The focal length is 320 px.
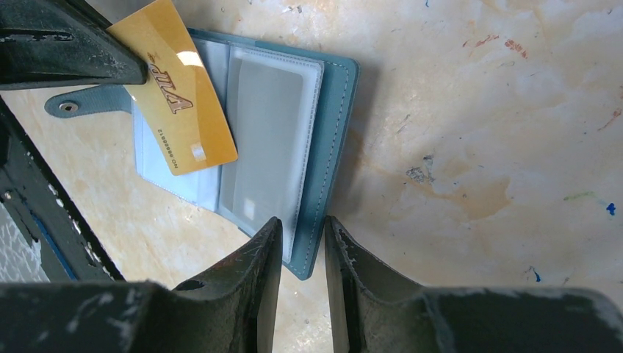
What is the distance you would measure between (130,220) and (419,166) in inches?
9.20

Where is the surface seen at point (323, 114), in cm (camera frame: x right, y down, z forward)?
(0.5, -2.6, 12.9)

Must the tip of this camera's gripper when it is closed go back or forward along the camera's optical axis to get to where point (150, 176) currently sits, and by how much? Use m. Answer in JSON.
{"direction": "forward", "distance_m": 0.066}

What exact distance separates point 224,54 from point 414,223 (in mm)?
122

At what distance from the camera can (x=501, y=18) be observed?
0.350ft

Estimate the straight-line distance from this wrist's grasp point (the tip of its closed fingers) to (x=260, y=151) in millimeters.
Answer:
41

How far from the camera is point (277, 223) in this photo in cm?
13.2

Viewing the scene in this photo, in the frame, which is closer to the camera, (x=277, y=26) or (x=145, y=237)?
(x=277, y=26)

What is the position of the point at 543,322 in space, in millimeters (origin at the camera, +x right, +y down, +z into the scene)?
(23, 14, 32)

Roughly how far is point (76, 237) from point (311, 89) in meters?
0.316

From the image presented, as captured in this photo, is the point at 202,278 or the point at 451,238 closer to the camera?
the point at 202,278

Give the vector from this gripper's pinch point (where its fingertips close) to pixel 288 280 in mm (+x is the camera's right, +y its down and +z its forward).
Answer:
(-10, 39, 37)

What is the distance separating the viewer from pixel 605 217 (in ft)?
0.346

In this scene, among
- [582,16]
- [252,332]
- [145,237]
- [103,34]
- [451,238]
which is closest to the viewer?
[252,332]

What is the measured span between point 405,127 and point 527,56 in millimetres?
47

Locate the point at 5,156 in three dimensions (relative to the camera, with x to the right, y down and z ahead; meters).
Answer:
(-0.339, -0.025, 0.348)

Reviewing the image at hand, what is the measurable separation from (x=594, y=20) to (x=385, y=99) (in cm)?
6.8

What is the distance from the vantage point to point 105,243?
0.953 feet

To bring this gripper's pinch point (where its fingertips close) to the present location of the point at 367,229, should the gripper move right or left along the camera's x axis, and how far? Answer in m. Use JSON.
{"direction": "right", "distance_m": 0.031}

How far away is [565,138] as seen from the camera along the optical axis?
0.347ft

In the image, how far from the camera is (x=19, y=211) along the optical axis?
0.358 meters

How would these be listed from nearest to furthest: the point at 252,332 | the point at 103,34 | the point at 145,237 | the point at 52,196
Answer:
the point at 252,332 < the point at 103,34 < the point at 145,237 < the point at 52,196

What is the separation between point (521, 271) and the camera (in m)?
0.122

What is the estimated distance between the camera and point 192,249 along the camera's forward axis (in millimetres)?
225

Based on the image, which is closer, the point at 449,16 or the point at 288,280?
the point at 449,16

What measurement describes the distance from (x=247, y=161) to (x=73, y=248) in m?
0.277

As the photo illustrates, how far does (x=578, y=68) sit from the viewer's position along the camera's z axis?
0.100m
